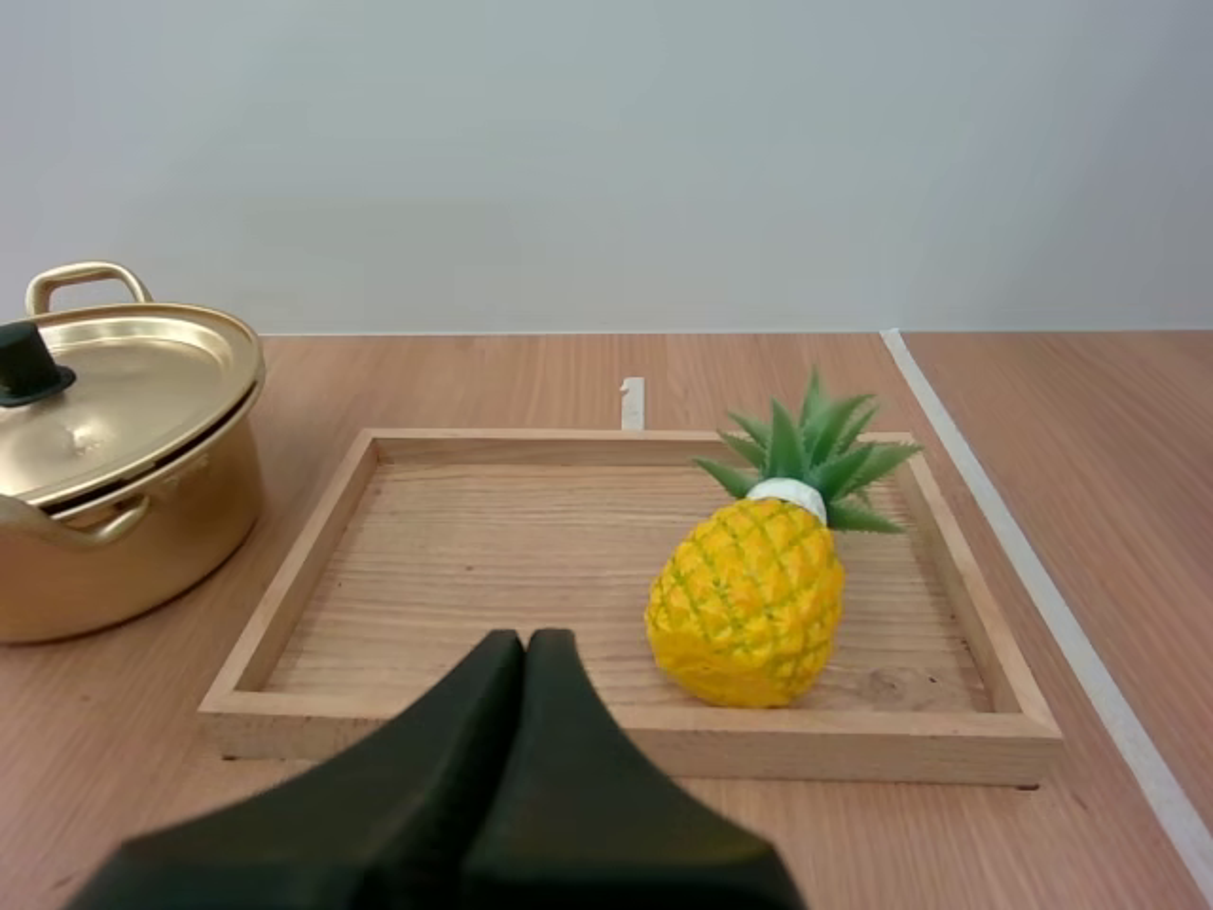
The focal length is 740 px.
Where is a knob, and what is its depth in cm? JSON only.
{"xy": [31, 378], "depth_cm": 28.0}
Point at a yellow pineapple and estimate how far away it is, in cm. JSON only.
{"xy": [743, 615], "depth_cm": 20.9}
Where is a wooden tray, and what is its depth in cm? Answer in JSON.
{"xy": [444, 535], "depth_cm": 31.7}
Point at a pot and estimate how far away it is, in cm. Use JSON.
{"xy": [127, 454], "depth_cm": 26.4}
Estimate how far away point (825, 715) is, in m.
0.224
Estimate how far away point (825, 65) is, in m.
0.388
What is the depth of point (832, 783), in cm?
23.0
